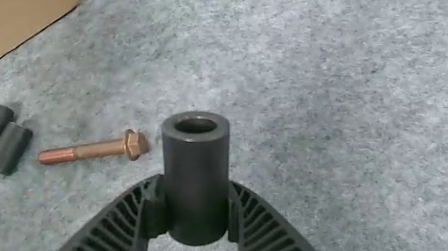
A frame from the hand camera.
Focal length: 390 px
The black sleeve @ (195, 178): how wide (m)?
0.019 metres
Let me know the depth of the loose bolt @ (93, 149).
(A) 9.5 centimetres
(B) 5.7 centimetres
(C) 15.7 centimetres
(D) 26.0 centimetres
(D) 26.0 centimetres
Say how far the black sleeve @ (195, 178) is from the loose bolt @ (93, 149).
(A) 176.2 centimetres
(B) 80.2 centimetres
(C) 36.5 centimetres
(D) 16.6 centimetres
(D) 16.6 centimetres
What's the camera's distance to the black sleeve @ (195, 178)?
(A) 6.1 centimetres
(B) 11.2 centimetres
(B) 11.2 centimetres
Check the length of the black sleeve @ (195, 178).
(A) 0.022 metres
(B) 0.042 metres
(B) 0.042 metres
